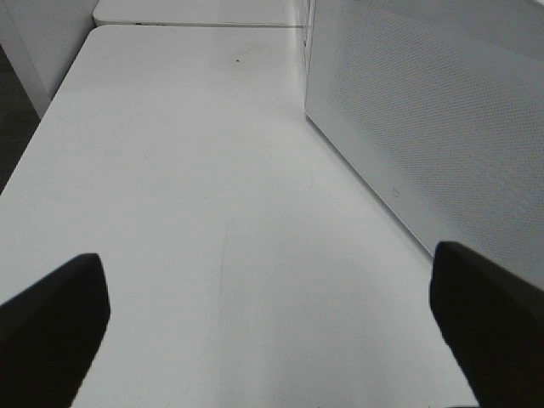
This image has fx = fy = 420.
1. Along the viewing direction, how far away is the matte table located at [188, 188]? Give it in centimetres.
It's about 47.7cm away.
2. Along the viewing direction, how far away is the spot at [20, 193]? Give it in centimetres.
It's about 47.0cm away.
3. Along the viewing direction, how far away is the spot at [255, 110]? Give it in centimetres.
It's about 57.1cm away.
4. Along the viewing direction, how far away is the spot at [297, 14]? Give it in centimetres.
It's about 74.6cm away.
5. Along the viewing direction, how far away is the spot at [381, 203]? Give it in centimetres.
It's about 46.6cm away.
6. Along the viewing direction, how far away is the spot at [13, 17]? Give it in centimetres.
It's about 50.8cm away.
